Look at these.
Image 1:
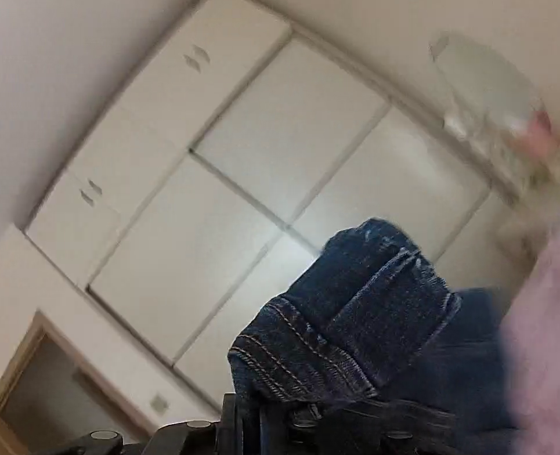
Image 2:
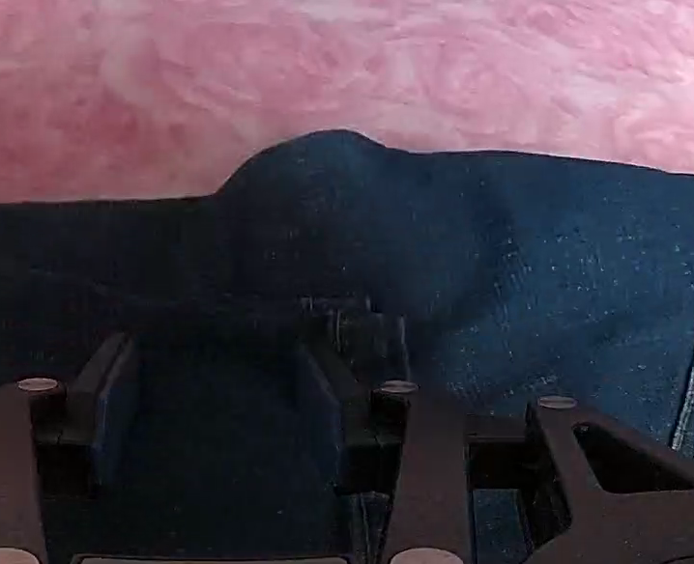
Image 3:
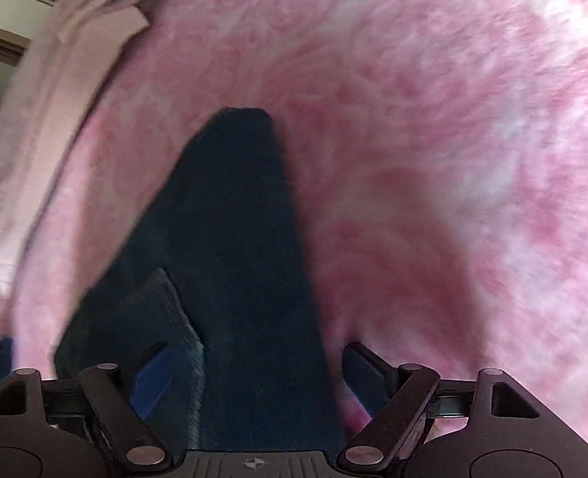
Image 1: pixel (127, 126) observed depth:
1.85 m
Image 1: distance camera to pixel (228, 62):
1.78 m
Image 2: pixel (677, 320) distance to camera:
0.16 m
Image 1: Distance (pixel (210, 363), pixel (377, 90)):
1.32 m
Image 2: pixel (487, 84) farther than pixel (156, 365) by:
0.19 m
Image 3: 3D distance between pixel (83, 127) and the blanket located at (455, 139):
0.60 m
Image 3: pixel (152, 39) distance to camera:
0.45 m
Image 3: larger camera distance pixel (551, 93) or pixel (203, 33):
Pixel (203, 33)
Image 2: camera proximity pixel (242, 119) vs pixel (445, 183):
Pixel (445, 183)
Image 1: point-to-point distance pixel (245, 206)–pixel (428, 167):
0.74 m
